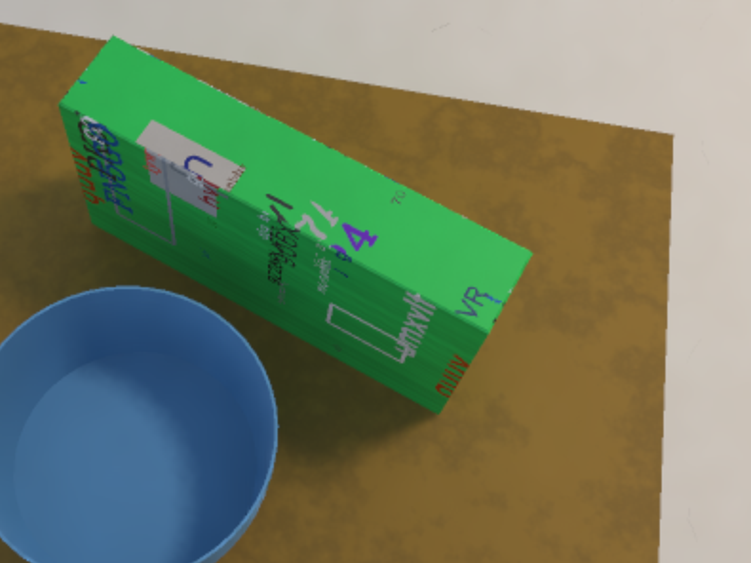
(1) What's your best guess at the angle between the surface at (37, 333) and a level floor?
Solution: 88°.
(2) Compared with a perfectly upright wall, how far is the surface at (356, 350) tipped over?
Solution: 0°.
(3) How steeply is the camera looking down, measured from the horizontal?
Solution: 64°.
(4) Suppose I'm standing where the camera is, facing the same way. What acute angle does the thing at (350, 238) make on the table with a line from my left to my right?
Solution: 28°.
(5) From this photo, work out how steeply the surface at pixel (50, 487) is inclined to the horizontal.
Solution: 0°.
